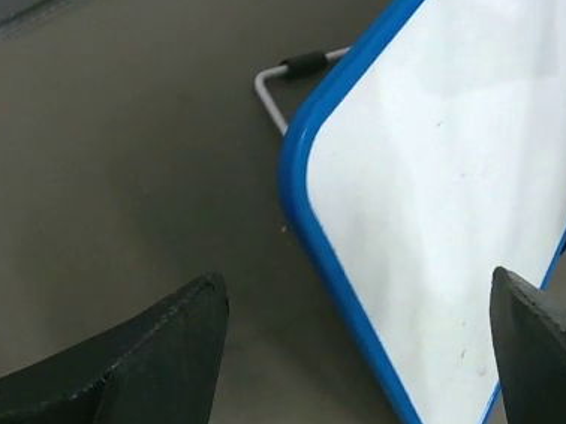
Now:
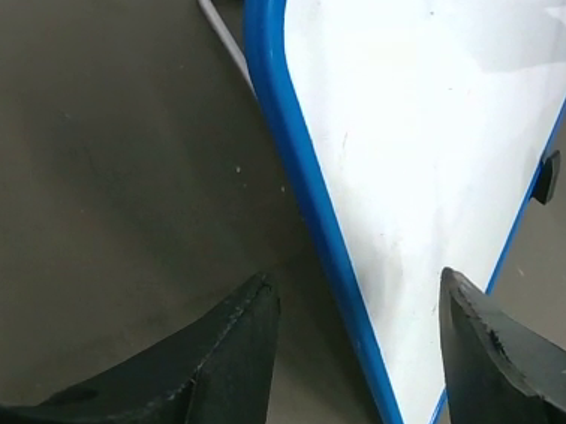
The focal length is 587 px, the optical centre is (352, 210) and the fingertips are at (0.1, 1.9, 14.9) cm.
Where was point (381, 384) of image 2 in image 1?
[408, 416]
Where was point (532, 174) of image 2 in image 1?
[564, 227]
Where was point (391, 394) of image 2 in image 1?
out of view
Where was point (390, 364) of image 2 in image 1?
[416, 398]
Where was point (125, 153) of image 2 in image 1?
[188, 219]
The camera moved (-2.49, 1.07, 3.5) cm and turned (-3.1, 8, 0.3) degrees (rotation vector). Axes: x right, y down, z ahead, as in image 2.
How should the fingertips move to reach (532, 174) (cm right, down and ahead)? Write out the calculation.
In image 1: (564, 227)
Lens distortion: small
Without the rotation = (564, 227) rotated by (3.1, -8, -0.3) degrees = (475, 194)
Disparity in x = 475 − 532 = -57 px
Pixels from centre = 475 − 352 = 123 px
Depth = (focal length × move right − pixels from centre × move ahead) / disparity = (587 × (-2.49) − 123 × 3.5) / (-57) = (-1461.63 − 430.5) / (-57) = -1892.13 / (-57) = 33.2 cm
Right of the camera = (x − centre x) × depth / focal length = (532 − 352) × 33.2 / 587 = 10.2 cm
Down from the camera = (y − centre y) × depth / focal length = (174 − 210) × 33.2 / 587 = -2.0 cm
Offset = (right, down, depth) − fingertips = (10.2, -2.0, 33.2) − (0.1, 1.9, 14.9) = (10.1, -3.9, 18.3) cm
Between the fingers? no
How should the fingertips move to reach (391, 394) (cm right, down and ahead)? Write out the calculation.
In image 1: out of view, so can't triangulate
Depth by eye ≈ 19.9 cm
Right of the camera = (x − centre x) × depth / focal length = (391 − 352) × 19.9 / 587 = 1.3 cm
Down from the camera = (y − centre y) × depth / focal length = (394 − 210) × 19.9 / 587 = 6.2 cm
Offset = (right, down, depth) − fingertips = (1.3, 6.2, 19.9) − (0.1, 1.9, 14.9) = (1.2, 4.3, 5.0) cm
Between the fingers? no
